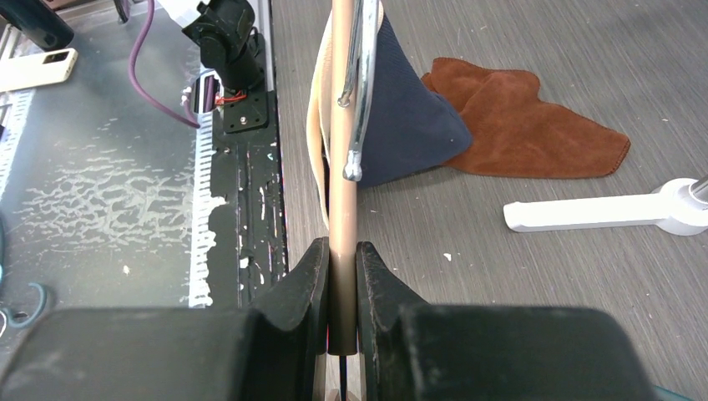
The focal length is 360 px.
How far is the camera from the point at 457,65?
0.480m

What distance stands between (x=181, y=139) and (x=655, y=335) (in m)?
0.642

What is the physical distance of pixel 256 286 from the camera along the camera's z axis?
0.444 m

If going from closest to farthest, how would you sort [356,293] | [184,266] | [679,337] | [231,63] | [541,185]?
1. [356,293]
2. [679,337]
3. [541,185]
4. [184,266]
5. [231,63]

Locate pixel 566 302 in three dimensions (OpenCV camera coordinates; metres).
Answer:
(0.229, 0.103, 0.379)

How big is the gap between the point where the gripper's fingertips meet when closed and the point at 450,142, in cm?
30.3

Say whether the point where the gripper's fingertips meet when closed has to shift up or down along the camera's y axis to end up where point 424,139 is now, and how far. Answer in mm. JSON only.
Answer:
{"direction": "up", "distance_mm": 90}

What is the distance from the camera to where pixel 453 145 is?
419mm

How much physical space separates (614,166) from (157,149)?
0.627m

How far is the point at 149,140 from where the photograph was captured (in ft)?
1.871

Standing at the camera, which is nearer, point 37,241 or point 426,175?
point 426,175

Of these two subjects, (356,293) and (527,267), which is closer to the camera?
(356,293)

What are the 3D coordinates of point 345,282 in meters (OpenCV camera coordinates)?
(-0.001, 0.026, 0.120)

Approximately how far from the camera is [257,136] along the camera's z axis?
0.537m

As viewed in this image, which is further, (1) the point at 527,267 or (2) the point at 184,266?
(2) the point at 184,266

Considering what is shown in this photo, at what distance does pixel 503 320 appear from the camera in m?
0.034

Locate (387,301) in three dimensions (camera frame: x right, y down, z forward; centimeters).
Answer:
(0.9, 2.2, 8.3)

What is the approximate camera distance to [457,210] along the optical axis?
440 mm

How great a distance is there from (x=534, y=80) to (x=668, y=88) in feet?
0.570

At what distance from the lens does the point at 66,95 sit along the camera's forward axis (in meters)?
0.649

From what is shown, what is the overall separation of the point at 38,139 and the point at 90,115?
0.097m

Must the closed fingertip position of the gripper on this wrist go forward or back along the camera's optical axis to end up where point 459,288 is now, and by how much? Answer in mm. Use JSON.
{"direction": "forward", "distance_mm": 254}

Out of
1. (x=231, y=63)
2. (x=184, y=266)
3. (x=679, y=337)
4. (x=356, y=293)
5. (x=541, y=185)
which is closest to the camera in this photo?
(x=356, y=293)

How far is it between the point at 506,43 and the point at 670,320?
0.406m

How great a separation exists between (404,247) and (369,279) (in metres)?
0.341

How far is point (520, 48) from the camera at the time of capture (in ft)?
1.716

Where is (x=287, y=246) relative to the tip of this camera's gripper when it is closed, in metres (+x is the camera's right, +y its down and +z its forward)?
(-0.076, 0.035, 0.310)
